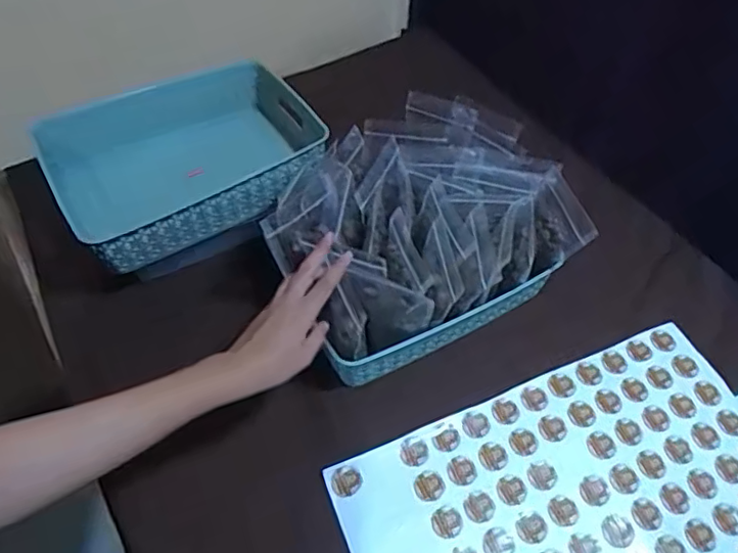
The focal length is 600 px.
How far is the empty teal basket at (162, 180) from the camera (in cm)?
78.3
